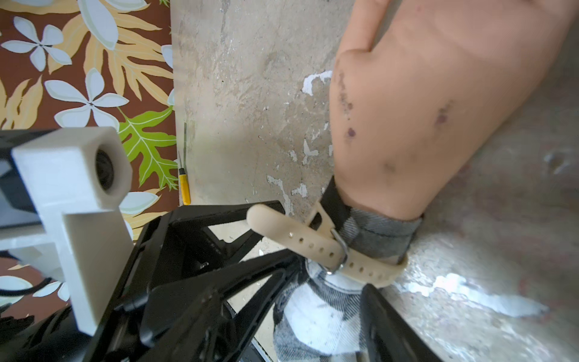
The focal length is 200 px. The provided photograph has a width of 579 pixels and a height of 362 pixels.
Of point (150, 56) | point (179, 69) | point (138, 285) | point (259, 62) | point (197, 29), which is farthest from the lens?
point (150, 56)

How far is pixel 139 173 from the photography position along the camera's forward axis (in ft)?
1.914

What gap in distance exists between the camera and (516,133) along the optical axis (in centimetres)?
9.3

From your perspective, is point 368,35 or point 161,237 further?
point 161,237

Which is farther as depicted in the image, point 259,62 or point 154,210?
point 154,210

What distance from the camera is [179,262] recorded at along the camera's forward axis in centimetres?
13.7

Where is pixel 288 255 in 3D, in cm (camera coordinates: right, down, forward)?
(0.1, 4.1, 11.8)

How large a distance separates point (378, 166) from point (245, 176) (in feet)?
0.724

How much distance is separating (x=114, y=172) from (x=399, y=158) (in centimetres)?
13.8

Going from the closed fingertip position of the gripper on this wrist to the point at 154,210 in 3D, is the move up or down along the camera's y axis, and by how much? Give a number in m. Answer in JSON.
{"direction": "down", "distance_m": 0.035}

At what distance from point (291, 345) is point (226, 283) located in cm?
6.8

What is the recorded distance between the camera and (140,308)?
0.102 metres

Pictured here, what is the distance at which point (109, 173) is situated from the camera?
0.097 m

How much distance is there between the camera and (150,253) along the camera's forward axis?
0.125m

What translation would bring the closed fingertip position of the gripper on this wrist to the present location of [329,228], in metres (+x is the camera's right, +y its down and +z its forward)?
(0.022, -0.027, 0.014)

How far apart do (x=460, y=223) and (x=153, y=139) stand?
0.709m

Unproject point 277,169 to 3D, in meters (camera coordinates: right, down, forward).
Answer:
(-0.012, -0.011, 0.233)

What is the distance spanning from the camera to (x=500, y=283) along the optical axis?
101 millimetres

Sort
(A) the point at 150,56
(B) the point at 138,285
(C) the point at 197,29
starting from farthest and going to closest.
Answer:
(A) the point at 150,56
(C) the point at 197,29
(B) the point at 138,285

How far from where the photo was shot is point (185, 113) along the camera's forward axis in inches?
19.93

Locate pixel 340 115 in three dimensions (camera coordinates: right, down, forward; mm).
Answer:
(29, -33, 111)

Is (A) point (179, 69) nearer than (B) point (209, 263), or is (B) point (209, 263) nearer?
(B) point (209, 263)

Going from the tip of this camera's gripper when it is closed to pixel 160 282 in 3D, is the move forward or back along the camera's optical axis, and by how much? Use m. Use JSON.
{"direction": "forward", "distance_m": 0.018}

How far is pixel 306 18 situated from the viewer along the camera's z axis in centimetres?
18.5

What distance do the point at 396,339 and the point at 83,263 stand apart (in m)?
0.128

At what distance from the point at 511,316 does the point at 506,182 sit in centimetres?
6.1

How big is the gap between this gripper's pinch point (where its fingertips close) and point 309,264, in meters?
0.027
